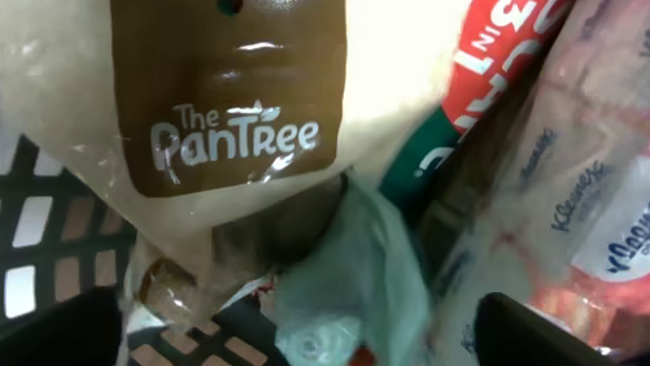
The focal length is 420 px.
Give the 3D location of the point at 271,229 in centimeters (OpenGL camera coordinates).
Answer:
(-2.1, -1.8, -16.3)

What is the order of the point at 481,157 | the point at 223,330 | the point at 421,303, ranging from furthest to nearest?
the point at 223,330 → the point at 481,157 → the point at 421,303

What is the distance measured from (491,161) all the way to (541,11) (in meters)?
0.057

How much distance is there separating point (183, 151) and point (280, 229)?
0.057 m

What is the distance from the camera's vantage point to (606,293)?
12.5 centimetres

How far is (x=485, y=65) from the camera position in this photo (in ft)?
0.507

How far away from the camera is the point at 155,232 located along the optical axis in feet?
0.427

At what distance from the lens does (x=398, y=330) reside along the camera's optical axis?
155mm

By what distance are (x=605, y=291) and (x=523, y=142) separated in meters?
0.054

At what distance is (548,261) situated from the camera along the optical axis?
0.132 meters

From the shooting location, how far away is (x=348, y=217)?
0.534ft

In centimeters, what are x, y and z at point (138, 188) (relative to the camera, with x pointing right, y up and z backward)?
(-5.6, -0.2, -12.3)

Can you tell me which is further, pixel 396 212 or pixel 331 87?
pixel 396 212

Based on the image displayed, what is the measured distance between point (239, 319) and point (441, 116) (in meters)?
0.168

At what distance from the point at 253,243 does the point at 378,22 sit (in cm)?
9.2

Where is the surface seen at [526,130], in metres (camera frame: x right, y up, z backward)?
(0.071, 0.019, -0.153)

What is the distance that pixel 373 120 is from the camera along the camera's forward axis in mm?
138

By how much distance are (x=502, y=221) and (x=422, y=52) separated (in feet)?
0.215

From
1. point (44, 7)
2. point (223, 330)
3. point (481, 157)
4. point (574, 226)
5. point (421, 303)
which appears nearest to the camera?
point (44, 7)

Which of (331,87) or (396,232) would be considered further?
(396,232)

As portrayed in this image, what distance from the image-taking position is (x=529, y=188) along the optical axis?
14.6 centimetres

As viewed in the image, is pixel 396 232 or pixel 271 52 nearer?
pixel 271 52

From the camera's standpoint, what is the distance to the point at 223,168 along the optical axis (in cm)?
12.5
